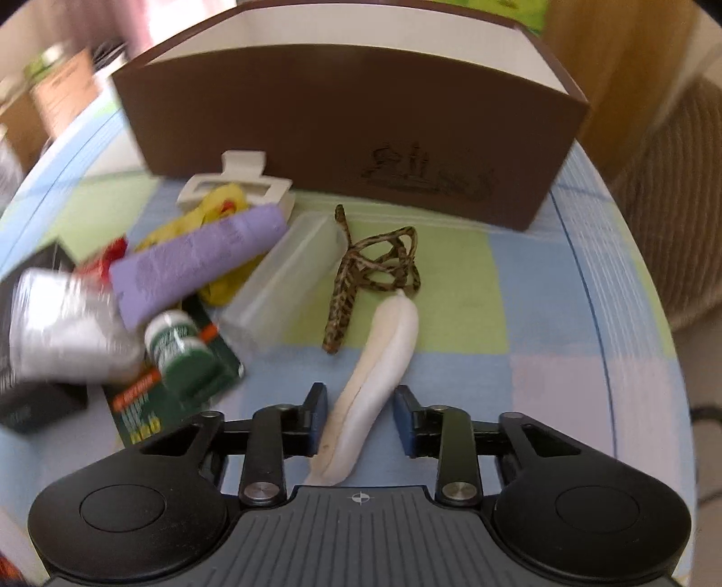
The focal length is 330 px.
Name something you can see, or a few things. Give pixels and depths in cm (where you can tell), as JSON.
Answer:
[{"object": "green bottle", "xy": [181, 348], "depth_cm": 15.3}, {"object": "open brown box", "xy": [343, 118], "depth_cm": 18.9}, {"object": "leopard-print band", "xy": [375, 267]}, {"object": "wicker chair", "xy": [668, 194]}, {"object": "white brush", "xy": [388, 343], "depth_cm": 16.1}, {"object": "purple tube", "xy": [203, 267], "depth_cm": 17.8}]

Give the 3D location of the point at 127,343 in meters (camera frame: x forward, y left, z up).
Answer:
(0.159, 0.133, -0.018)

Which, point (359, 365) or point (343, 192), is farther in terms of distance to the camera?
point (343, 192)

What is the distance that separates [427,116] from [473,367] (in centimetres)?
15.1

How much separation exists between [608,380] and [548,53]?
26.2cm

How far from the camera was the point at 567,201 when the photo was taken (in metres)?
0.262

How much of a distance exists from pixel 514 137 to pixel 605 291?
14.0 cm

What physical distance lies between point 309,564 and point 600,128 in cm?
96.8

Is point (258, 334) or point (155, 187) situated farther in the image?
point (155, 187)

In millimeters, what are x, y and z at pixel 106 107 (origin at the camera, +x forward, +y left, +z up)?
(386, 449, 362)

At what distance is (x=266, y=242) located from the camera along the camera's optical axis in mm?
192

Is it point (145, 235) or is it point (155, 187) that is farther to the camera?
point (155, 187)

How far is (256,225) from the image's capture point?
19.1 cm

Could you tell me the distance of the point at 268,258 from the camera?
168 millimetres

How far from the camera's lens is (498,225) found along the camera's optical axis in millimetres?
239

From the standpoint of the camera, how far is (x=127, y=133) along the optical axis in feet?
1.070

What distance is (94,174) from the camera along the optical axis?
0.288m

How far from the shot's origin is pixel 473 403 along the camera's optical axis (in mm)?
174
